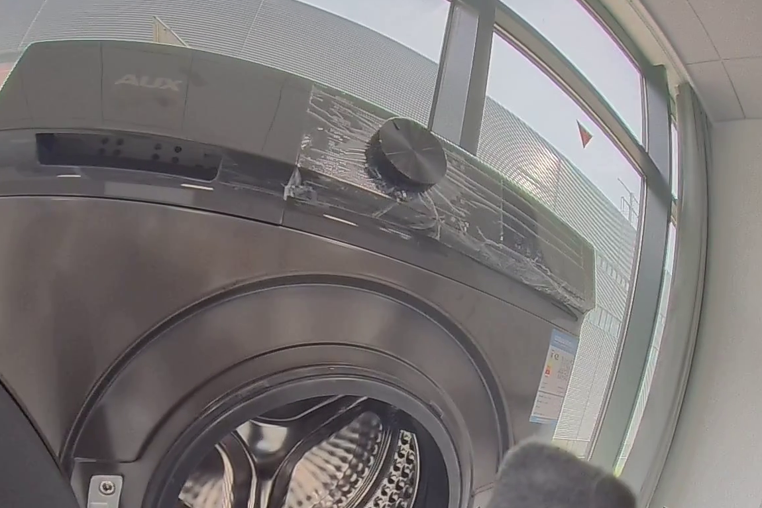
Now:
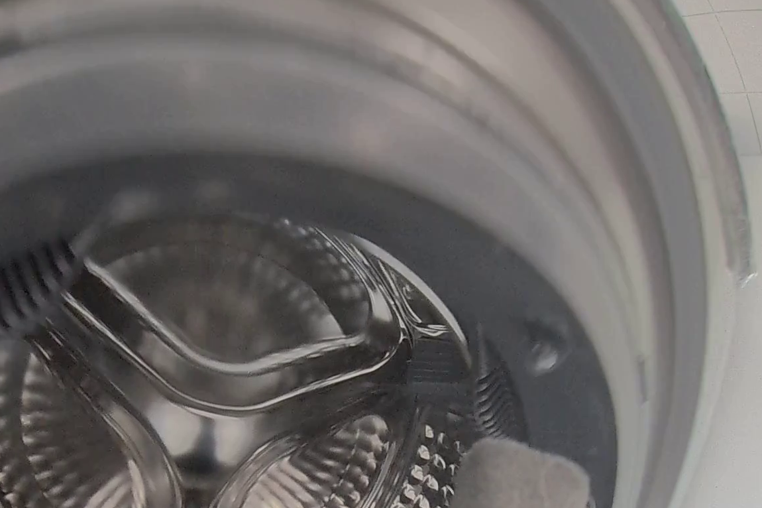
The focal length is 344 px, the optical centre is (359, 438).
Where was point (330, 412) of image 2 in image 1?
[342, 412]
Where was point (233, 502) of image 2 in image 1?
[286, 475]
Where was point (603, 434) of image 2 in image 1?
[426, 428]
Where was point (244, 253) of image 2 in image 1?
hidden
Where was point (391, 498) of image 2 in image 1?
[387, 467]
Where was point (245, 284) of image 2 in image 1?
hidden
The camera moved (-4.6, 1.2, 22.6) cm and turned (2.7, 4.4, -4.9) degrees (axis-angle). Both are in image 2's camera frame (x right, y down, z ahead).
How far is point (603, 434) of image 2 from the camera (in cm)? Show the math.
Match in image 1: (426, 428)
Lens distortion: too large to triangulate
Estimated depth ≈ 10.4 cm
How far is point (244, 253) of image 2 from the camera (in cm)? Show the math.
Match in image 1: hidden, so can't triangulate
Estimated depth ≈ 30.4 cm
